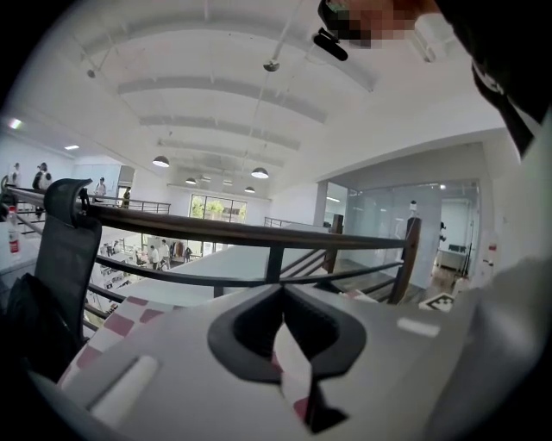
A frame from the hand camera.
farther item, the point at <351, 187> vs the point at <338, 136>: the point at <351, 187>
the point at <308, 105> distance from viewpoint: 7.8 ft
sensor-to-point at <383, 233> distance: 10.0 ft
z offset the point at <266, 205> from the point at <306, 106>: 10.0 ft
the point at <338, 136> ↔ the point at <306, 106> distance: 3.6 ft
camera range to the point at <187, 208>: 15.7 ft
